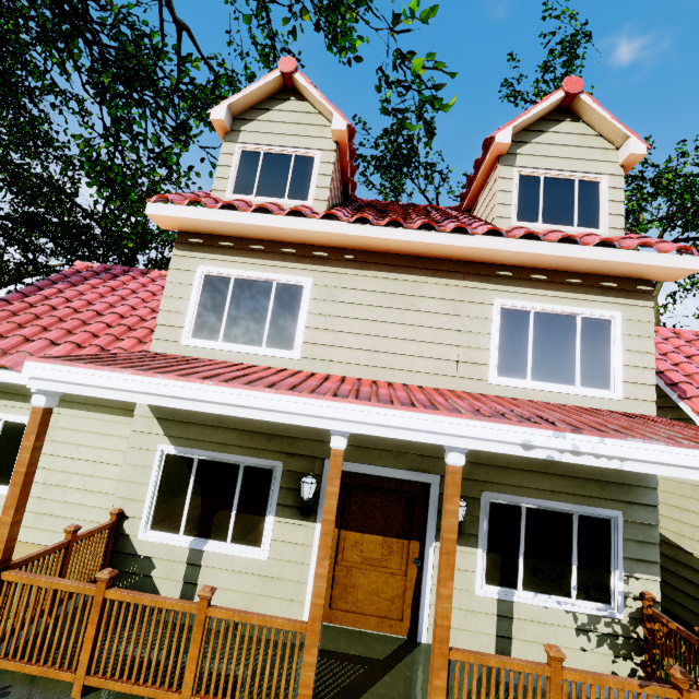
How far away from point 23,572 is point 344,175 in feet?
25.1

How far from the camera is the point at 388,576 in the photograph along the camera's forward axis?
16.7 feet

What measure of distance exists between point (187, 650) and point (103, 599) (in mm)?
1353

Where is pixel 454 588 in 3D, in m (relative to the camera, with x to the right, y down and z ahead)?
(1.50, 3.39, 4.96)

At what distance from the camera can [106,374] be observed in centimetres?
365

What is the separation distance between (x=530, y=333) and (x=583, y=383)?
43.5 inches

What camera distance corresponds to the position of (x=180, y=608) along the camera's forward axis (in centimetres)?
342

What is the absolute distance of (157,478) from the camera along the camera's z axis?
213 inches

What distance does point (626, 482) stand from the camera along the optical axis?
5.11 meters

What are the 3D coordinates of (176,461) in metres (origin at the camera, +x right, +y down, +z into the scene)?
(-2.72, 1.76, 5.49)

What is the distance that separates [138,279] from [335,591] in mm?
9230

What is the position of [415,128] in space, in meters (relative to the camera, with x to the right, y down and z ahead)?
(0.98, -3.29, 5.20)

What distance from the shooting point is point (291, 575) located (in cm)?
507

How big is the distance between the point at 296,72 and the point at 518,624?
954cm

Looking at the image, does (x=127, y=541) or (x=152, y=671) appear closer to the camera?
(x=152, y=671)

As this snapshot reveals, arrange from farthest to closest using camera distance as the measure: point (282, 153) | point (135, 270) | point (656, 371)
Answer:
1. point (135, 270)
2. point (656, 371)
3. point (282, 153)

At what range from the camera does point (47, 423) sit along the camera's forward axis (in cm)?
388

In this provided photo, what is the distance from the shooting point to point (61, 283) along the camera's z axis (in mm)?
9031

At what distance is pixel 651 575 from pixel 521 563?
1.76 meters

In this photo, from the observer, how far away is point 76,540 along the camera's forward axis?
454 centimetres

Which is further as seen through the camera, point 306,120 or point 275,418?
point 306,120

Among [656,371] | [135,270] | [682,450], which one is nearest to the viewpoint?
[682,450]

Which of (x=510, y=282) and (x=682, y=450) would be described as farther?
(x=510, y=282)
